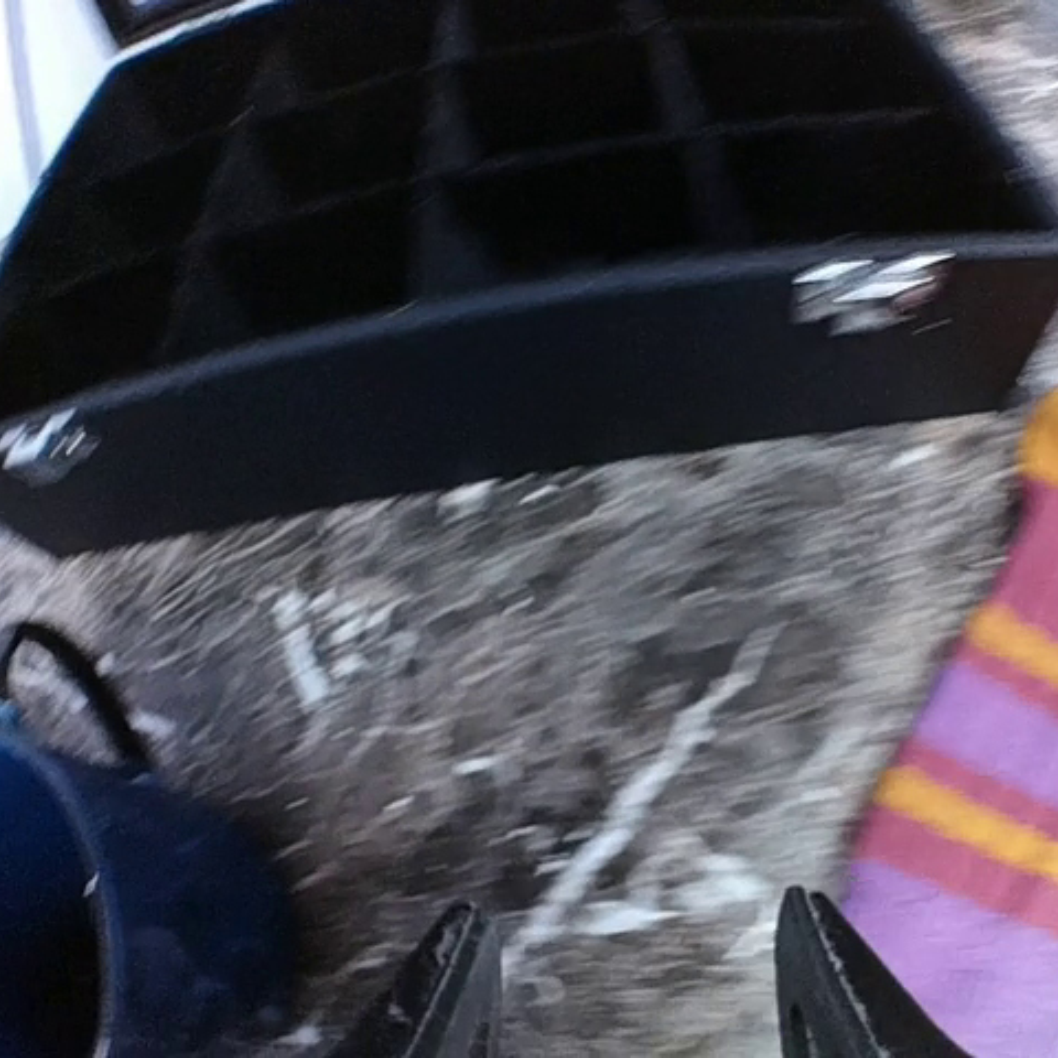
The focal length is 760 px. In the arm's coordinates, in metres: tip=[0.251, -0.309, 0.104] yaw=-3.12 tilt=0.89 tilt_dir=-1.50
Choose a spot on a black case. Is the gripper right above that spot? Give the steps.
Black case: at (342, 252)
Where the gripper would land: (659, 908)
Offset right in the picture: about -0.096 m
Offset up in the picture: about 0.193 m
Picture right, in the arm's axes = (cos(yaw), sin(yaw)) = (cos(-3.12), sin(-3.12)) = (-1.000, -0.022)
Picture up, in the arm's axes = (-sin(yaw), cos(yaw)) = (0.022, -1.000)
Move = offset right * picture right + offset up * picture up = -0.096 * (-1.000, -0.022) + 0.193 * (0.022, -1.000) = (0.100, -0.191) m
New position = tip + move = (0.251, -0.309) + (0.100, -0.191) = (0.351, -0.500) m
Distance to move = sqrt(0.100^2 + (-0.191)^2) = 0.216 m
Lined up (within 0.02 m)? 0.216 >= 0.02, so no
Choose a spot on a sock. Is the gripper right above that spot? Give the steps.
Sock: at (1003, 871)
Where the gripper would land: (659, 908)
Offset right in the picture: about 0.089 m
Offset up in the picture: about 0.000 m
Picture right, in the arm's axes = (cos(yaw), sin(yaw)) = (cos(-3.12), sin(-3.12)) = (-1.000, -0.022)
Picture up, in the arm's axes = (-sin(yaw), cos(yaw)) = (0.022, -1.000)
Move = offset right * picture right + offset up * picture up = 0.089 * (-1.000, -0.022) + 0.000 * (0.022, -1.000) = (-0.089, -0.002) m
New position = tip + move = (0.251, -0.309) + (-0.089, -0.002) = (0.162, -0.311) m
Distance to move = sqrt((-0.089)^2 + (-0.002)^2) = 0.089 m
Lined up (within 0.02 m)? 0.089 >= 0.02, so no
